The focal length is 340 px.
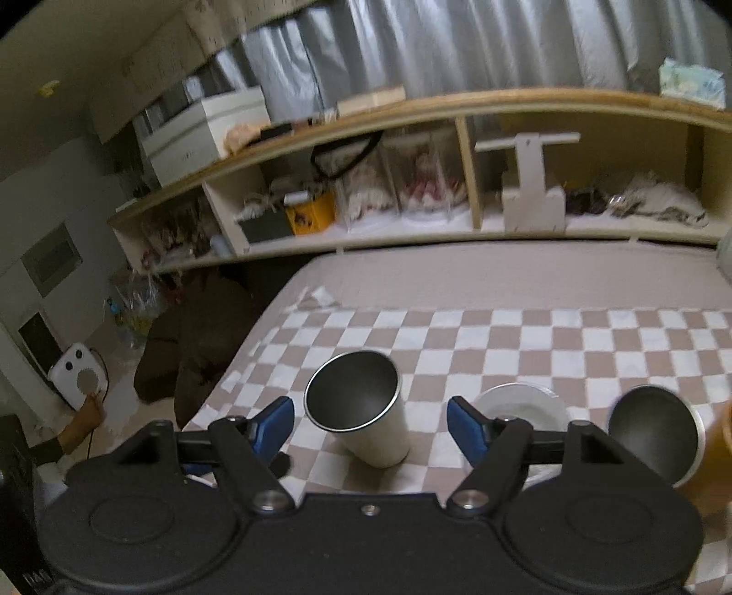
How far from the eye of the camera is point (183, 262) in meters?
1.096

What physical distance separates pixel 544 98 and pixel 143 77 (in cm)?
144.9

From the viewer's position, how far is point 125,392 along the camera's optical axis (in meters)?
1.004

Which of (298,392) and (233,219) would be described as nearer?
(298,392)

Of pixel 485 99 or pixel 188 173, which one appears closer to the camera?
pixel 485 99

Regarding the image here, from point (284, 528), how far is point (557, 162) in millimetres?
932

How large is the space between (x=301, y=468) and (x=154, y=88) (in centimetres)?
146.9

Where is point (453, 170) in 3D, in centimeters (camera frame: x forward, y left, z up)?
(67.7, -17.3, 31.6)

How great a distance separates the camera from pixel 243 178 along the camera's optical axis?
37.22 inches

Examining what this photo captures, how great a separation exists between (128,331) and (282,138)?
1.075 m

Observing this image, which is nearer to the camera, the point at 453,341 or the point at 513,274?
the point at 453,341

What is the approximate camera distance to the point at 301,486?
0.317 meters

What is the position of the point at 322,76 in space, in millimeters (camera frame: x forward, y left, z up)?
(849, 157, 735)

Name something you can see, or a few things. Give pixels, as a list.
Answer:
- cup (366, 412)

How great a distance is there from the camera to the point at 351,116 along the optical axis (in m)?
0.605

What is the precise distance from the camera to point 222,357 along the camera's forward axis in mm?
666

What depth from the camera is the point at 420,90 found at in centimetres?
76.4

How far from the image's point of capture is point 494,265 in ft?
1.927
